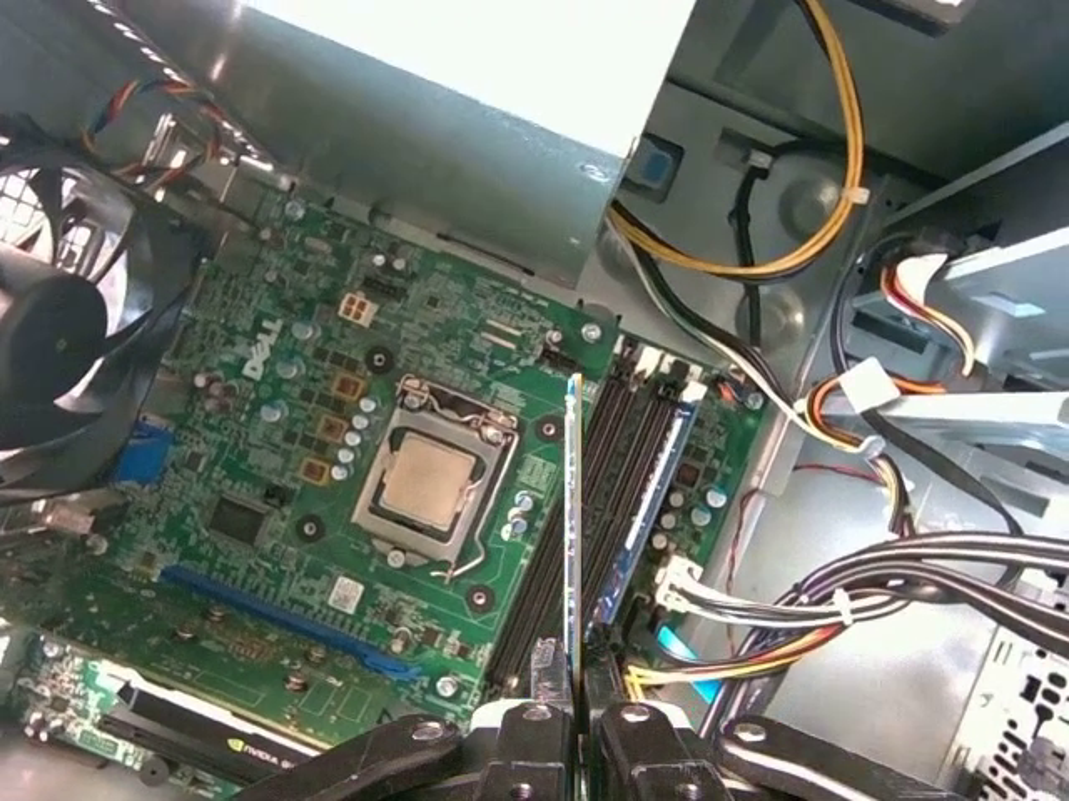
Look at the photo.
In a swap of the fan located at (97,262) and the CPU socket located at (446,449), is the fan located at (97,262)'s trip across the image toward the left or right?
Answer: Right.
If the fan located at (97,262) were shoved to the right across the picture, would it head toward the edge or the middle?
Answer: The middle.
